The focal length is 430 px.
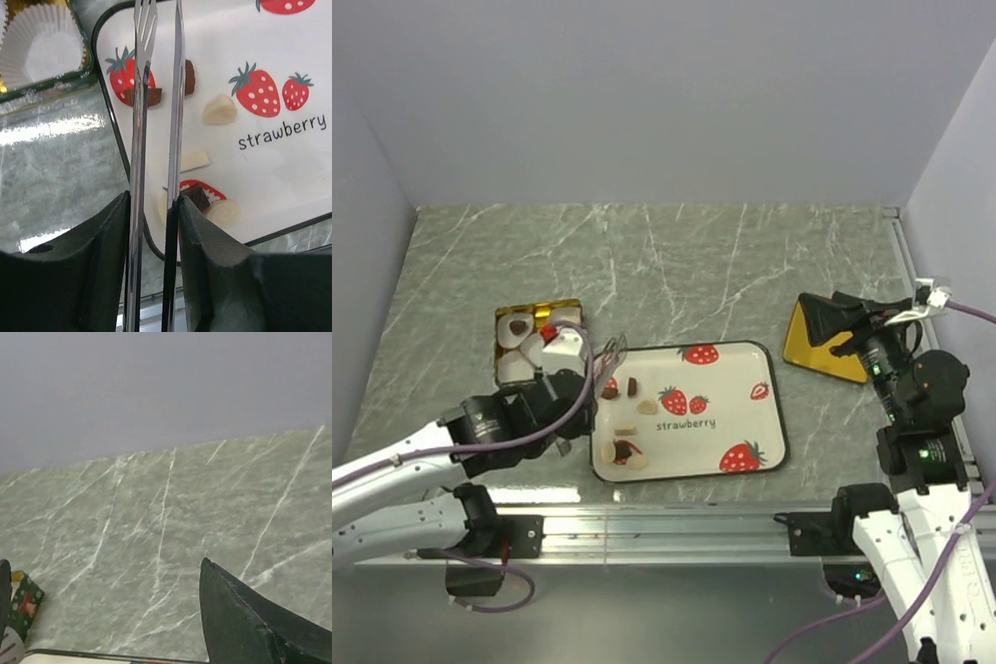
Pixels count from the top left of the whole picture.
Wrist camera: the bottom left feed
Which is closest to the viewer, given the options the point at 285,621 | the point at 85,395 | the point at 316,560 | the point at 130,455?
the point at 285,621

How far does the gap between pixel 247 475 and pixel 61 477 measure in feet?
1.305

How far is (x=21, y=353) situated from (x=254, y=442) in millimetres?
426

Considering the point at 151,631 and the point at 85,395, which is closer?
the point at 151,631

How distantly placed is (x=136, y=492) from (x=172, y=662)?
332 mm

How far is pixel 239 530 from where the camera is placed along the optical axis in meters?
0.577

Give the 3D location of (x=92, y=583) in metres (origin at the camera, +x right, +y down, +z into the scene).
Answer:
(-0.107, 0.124, 0.612)

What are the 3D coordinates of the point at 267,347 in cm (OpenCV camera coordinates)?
(13.6, -20.4, 61.0)

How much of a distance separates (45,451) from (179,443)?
305mm

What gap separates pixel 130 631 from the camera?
20.69 inches

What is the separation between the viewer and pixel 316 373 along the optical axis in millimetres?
617

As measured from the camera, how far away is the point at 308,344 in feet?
1.943

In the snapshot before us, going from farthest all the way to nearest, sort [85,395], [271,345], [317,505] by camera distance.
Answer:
1. [85,395]
2. [271,345]
3. [317,505]

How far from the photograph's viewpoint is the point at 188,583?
546 mm

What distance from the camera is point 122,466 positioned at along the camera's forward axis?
80.1cm

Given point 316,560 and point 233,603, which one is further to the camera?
point 316,560

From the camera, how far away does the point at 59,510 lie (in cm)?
78.2

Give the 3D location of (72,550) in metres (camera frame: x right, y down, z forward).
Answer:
(-0.153, 0.085, 0.683)

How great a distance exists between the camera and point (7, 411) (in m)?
0.848

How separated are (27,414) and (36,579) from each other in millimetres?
349

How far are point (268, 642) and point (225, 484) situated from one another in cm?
57.7

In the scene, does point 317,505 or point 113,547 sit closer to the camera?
point 317,505

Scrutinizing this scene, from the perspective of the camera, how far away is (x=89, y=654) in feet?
1.656
